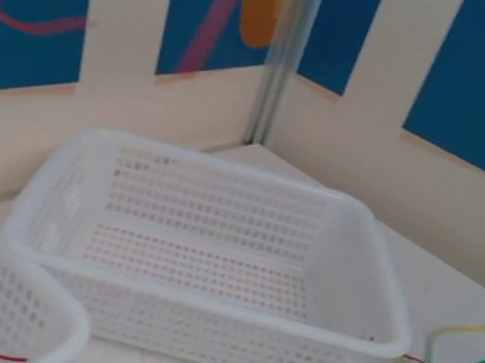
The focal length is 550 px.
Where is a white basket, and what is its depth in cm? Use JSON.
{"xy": [211, 262], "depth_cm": 63.9}
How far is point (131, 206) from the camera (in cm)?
65.7
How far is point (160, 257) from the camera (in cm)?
62.2
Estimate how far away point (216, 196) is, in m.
0.642
